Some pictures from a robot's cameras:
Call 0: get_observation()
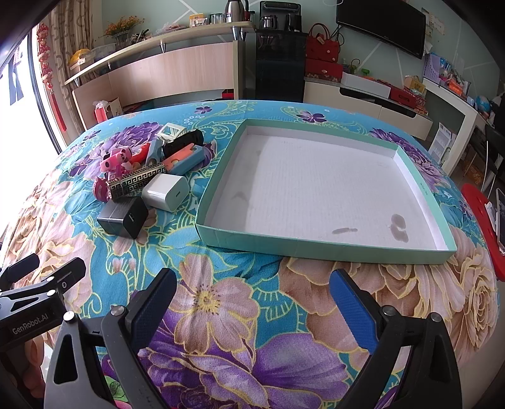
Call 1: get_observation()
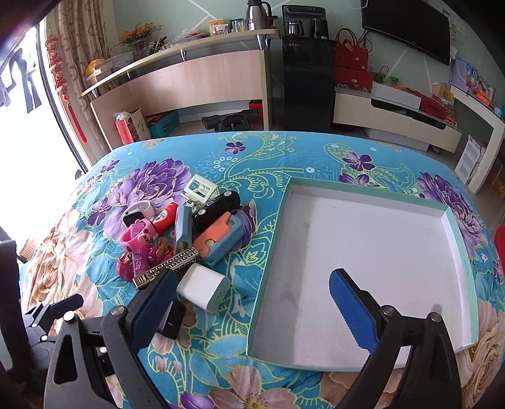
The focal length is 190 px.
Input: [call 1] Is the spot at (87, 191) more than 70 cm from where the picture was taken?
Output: No
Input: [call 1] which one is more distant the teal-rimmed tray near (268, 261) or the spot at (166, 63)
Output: It would be the spot at (166, 63).
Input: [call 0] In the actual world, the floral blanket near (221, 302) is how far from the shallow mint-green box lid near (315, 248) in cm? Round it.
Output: That's roughly 9 cm.
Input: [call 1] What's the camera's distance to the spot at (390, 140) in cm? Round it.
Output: I'd say 115 cm.
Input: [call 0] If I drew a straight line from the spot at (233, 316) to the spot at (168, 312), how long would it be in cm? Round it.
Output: Straight line: 6 cm.
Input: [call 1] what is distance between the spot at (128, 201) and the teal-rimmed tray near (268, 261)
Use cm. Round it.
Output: They're about 29 cm apart.
